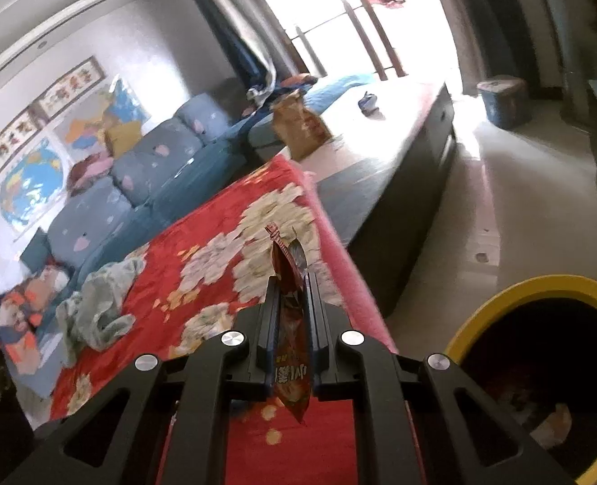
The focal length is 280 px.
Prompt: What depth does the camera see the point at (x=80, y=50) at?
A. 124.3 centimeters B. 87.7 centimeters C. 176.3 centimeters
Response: C.

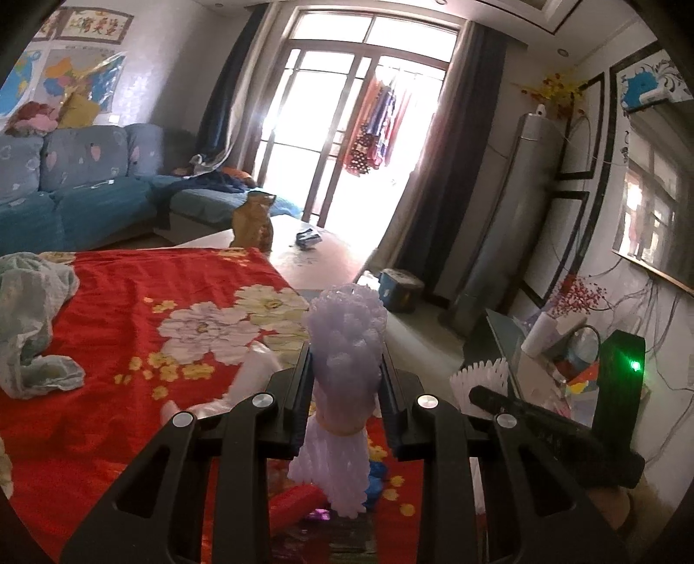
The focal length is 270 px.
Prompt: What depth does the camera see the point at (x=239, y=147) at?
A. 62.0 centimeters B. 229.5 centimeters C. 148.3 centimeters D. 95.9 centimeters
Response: B.

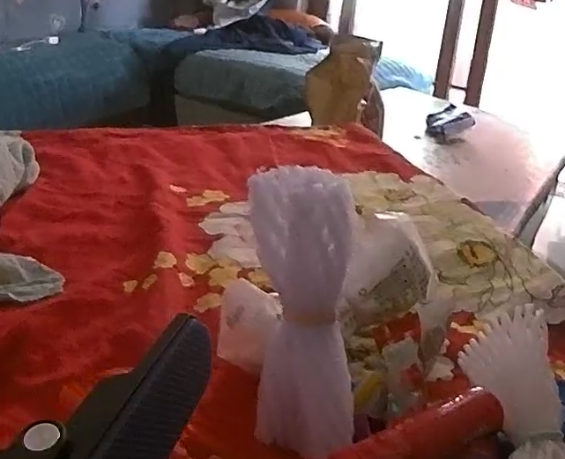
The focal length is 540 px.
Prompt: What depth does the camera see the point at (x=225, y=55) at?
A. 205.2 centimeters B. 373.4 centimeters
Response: A.

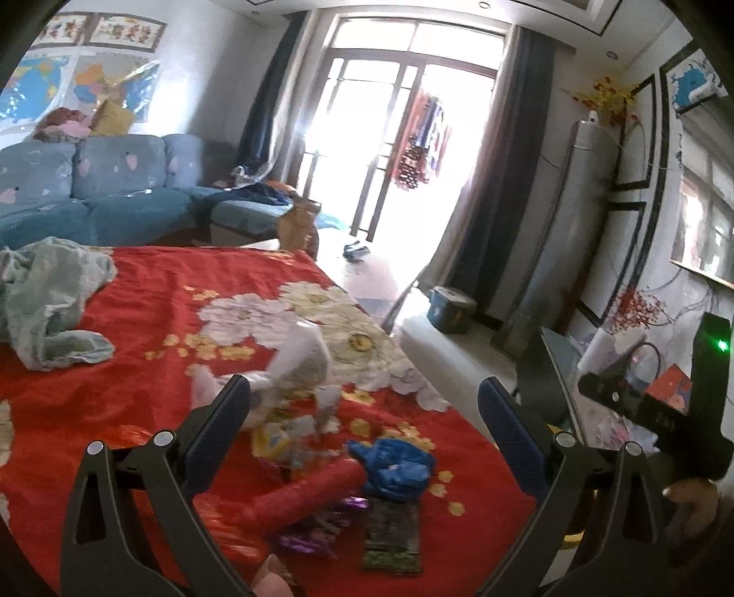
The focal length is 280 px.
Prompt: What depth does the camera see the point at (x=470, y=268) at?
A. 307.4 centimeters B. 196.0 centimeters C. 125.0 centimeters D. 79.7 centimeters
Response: B.

